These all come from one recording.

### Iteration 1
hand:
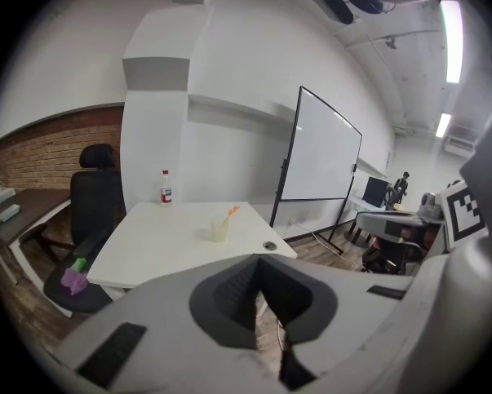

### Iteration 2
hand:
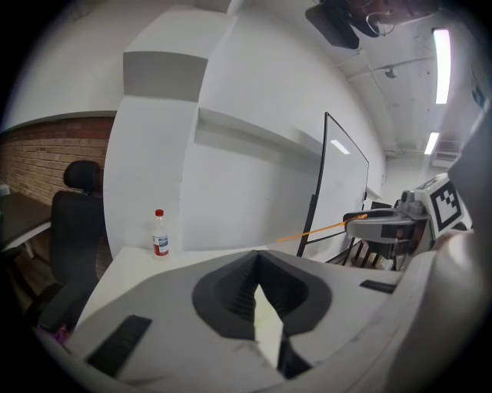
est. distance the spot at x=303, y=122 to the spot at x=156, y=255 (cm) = 112.4
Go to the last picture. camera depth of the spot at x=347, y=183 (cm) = 78.2
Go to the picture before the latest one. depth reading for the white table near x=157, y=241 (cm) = 42.8
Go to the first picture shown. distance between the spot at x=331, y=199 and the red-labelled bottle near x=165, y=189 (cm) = 148.6
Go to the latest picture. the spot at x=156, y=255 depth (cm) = 36.8
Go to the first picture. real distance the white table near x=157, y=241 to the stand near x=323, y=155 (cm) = 124.3
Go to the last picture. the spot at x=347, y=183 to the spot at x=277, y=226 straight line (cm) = 68.0
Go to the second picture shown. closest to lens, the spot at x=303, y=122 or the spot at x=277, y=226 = spot at x=303, y=122
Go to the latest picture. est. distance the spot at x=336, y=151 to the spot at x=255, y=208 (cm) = 69.1
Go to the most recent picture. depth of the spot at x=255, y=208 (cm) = 81.0
